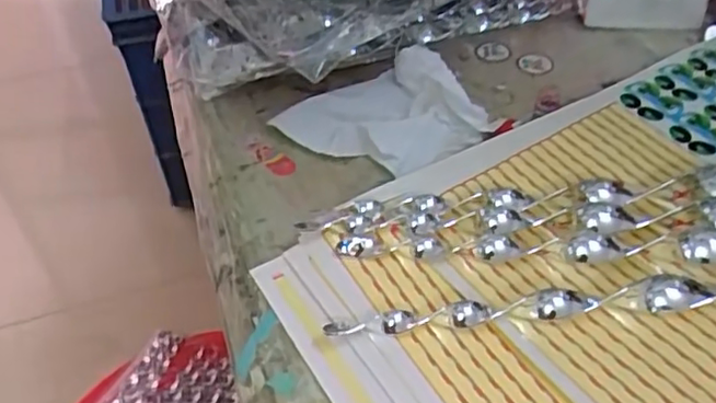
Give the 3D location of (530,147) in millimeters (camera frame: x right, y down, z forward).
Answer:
(111, -35, 447)

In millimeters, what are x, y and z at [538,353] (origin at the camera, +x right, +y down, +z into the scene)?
(88, 74, 339)

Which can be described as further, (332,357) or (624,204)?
(624,204)

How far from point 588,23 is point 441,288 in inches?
11.97

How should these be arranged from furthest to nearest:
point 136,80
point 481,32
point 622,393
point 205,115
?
point 136,80, point 481,32, point 205,115, point 622,393

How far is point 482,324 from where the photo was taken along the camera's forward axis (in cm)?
34.6

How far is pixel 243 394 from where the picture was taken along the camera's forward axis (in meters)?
0.340

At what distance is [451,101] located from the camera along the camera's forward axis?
46.2 centimetres

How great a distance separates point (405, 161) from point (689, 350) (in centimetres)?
19.6

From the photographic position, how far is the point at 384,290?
371 mm

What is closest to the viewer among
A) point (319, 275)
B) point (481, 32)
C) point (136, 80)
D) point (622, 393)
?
point (622, 393)

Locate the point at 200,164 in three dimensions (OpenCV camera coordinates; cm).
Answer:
(-10.5, -2.4, 46.2)

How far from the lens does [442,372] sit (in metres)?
0.332

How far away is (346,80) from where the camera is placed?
0.523m

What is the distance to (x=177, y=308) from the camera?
1.295m

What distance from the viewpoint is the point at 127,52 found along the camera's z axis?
45.49 inches

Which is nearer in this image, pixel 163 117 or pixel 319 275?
pixel 319 275

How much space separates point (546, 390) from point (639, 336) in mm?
58

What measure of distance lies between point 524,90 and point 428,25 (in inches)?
3.73

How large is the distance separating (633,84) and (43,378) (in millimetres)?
1155

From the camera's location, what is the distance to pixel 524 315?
34.6cm

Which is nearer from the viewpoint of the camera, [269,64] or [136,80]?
[269,64]

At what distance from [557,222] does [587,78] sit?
0.181m
